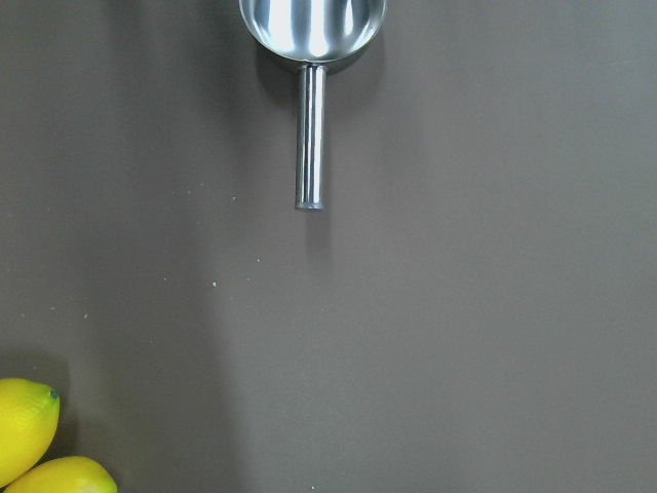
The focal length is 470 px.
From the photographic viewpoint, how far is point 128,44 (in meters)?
0.34

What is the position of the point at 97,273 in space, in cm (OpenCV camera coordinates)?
(-17.0, 2.1, 34.7)

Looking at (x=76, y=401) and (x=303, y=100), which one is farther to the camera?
(x=76, y=401)

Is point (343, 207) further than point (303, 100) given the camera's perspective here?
Yes

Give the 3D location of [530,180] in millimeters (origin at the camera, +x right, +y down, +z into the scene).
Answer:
(152, -49, 359)

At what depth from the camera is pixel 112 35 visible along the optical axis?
13.38 inches

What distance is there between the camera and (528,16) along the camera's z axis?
35.3 centimetres

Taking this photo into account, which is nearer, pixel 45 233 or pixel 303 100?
pixel 303 100

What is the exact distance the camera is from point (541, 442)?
0.37 metres

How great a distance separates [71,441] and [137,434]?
0.05m

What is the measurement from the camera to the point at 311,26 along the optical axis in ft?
1.05

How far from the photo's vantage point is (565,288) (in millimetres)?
364

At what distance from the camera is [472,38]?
352 mm

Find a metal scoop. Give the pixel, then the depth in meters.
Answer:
(310,62), 0.299 meters

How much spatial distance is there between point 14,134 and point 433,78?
1.006 feet

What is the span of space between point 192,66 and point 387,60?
5.60 inches

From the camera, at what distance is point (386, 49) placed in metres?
0.35

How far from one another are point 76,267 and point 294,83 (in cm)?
20.8
